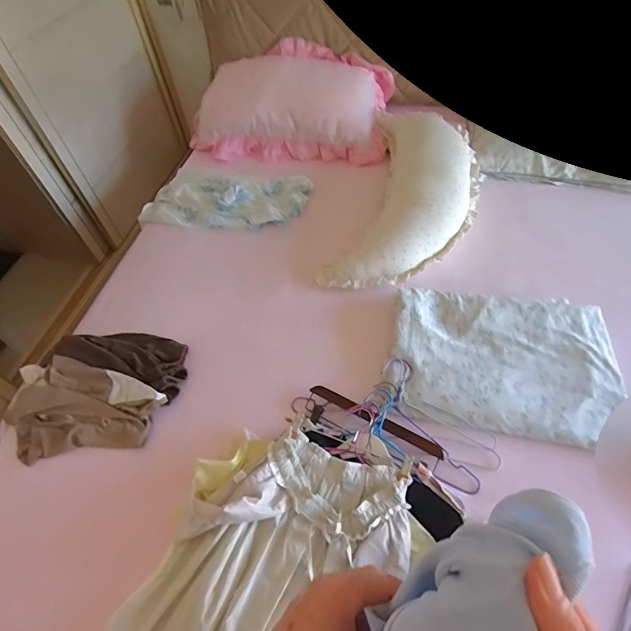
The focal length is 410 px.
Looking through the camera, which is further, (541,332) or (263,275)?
(263,275)

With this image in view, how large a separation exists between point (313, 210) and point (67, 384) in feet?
2.761

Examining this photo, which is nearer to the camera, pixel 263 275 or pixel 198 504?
pixel 198 504

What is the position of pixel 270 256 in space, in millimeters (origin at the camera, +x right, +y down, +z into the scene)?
(-135, -178, 1249)

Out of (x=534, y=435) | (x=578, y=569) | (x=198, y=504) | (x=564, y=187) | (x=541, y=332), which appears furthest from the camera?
(x=564, y=187)

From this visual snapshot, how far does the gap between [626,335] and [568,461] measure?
1.579 ft

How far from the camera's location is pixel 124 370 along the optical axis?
1.040 m

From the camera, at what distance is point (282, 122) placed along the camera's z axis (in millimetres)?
1476

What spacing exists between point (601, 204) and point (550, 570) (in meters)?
1.400

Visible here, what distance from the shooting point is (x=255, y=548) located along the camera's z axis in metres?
0.729

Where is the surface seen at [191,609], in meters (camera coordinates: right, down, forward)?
(-0.203, 0.482, 0.680)

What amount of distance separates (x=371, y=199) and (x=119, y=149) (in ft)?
4.081

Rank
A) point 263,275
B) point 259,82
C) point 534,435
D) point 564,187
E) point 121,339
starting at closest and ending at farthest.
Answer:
1. point 534,435
2. point 121,339
3. point 263,275
4. point 564,187
5. point 259,82

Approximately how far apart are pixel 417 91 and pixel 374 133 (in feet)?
0.966

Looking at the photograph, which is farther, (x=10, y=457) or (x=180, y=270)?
(x=180, y=270)

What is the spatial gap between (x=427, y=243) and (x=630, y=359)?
64.8 centimetres

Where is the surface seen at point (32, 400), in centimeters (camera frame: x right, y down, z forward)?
(-66.7, 20.0, 97.9)

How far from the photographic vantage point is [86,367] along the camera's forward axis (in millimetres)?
1007

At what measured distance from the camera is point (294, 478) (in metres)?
0.794

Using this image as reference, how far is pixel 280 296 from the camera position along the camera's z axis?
115.7 centimetres

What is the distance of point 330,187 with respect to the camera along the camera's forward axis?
1383mm

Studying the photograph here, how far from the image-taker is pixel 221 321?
112.0cm

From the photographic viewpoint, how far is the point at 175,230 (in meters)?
1.342
